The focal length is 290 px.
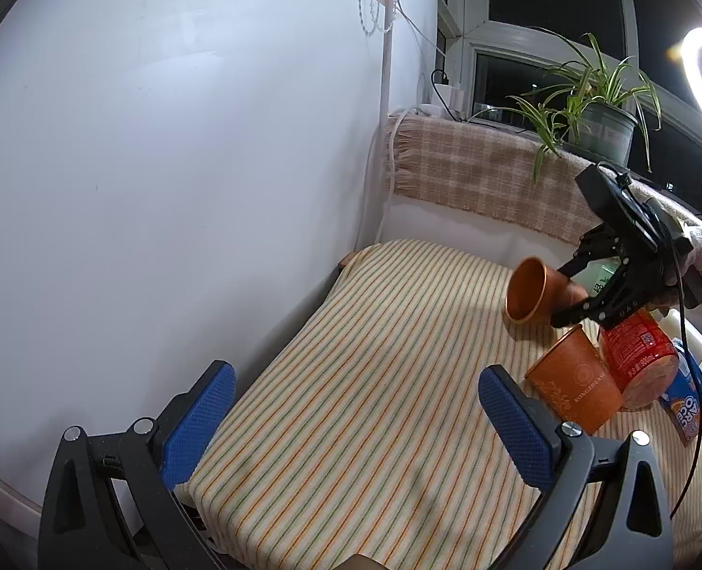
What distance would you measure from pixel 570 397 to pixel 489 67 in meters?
1.161

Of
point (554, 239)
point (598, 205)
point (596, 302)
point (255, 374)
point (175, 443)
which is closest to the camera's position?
point (175, 443)

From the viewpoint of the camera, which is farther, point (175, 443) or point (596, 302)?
point (596, 302)

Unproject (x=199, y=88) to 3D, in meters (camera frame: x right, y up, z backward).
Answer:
(-0.109, 0.140, -0.154)

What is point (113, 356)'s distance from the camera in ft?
0.516

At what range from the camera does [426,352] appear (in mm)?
266

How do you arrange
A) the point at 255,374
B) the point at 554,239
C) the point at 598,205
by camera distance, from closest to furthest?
the point at 598,205, the point at 255,374, the point at 554,239

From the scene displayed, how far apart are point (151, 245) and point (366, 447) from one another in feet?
0.687

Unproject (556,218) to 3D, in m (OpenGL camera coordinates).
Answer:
(0.308, 0.099, -0.353)

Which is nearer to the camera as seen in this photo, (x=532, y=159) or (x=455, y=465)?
(x=455, y=465)

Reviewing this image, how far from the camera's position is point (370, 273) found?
1.242 ft

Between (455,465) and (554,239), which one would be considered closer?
(455,465)

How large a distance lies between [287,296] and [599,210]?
33.1cm

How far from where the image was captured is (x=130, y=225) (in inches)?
5.91

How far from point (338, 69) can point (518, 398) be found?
35.8 centimetres

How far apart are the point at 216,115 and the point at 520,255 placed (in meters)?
0.451

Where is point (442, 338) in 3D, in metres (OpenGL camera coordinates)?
(0.092, -0.054, -0.283)

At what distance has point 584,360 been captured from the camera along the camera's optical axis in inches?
6.91

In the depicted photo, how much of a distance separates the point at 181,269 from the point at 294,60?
0.716 ft

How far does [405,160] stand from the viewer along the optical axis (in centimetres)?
42.8

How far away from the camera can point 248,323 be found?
11.48 inches

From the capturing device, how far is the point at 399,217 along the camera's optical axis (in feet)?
1.586

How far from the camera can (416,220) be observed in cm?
47.5
